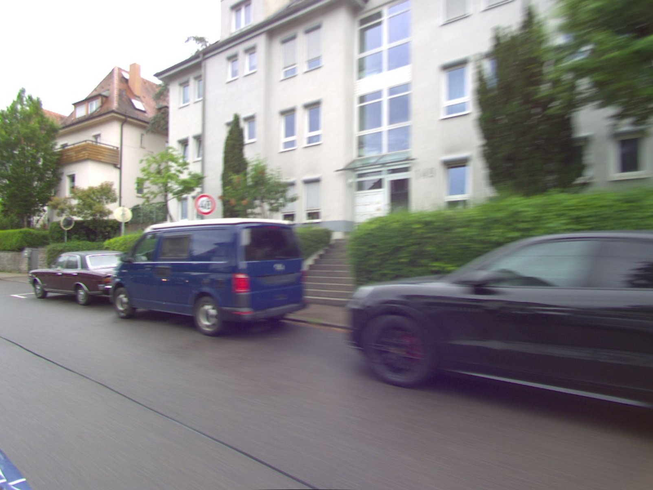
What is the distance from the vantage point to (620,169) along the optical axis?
9.75m

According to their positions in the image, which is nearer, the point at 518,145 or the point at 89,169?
the point at 518,145

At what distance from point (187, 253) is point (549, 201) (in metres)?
6.39

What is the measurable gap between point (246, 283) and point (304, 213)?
350 inches

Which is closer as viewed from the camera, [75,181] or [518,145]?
[518,145]

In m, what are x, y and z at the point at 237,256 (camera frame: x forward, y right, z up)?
(6.55, -1.45, -0.18)

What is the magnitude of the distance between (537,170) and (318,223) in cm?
797

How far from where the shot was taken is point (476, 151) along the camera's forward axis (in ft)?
38.7

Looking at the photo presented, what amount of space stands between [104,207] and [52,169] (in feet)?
25.3

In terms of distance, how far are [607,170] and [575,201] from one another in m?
3.93

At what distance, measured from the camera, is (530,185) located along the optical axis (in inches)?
329

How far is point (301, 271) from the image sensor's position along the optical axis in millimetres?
7660

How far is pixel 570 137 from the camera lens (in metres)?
8.16

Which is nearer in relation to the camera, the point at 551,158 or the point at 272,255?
the point at 272,255

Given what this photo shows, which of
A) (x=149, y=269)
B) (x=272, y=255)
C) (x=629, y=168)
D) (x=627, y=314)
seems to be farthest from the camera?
(x=629, y=168)

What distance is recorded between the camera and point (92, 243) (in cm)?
2079

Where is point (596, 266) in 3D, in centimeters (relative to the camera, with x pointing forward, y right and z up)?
(358, 228, -17)

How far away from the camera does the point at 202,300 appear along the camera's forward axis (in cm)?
707

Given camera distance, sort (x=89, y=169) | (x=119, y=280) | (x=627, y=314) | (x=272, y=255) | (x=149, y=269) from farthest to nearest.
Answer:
(x=89, y=169) → (x=119, y=280) → (x=149, y=269) → (x=272, y=255) → (x=627, y=314)

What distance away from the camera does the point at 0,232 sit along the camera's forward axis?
78.4 feet

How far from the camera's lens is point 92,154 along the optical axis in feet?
80.5

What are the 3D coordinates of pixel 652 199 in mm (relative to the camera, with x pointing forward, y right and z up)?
(6163, 4731, 650)

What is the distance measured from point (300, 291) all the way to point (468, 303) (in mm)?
3968
